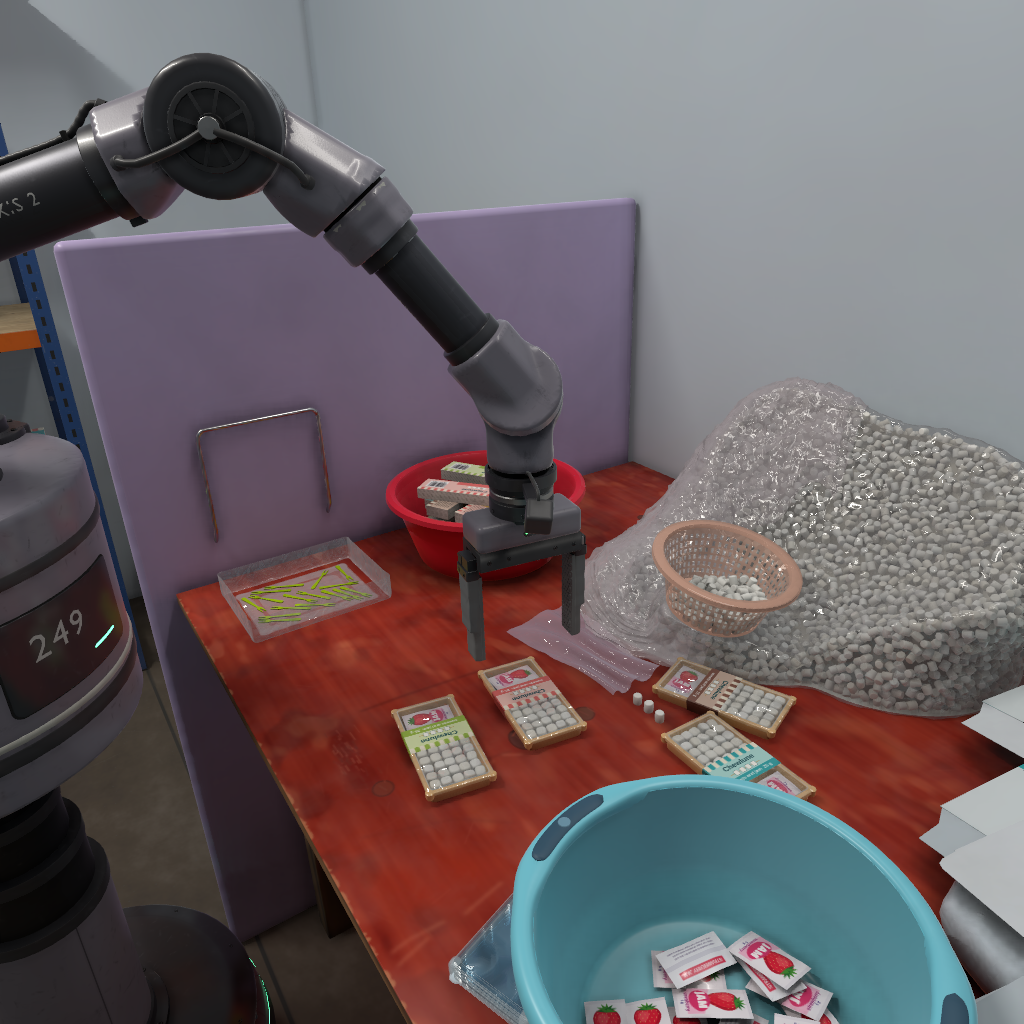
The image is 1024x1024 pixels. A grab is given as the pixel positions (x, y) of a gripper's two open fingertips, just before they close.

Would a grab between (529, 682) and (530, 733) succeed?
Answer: No

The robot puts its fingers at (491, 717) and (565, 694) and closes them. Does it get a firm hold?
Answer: Yes

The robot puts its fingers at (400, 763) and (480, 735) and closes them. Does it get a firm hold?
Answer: Yes

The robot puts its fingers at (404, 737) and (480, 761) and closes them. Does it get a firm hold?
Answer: No

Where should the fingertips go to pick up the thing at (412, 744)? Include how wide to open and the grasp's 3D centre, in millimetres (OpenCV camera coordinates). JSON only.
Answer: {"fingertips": [[398, 762], [482, 737]], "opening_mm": 90, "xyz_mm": [-73, 244, 813]}

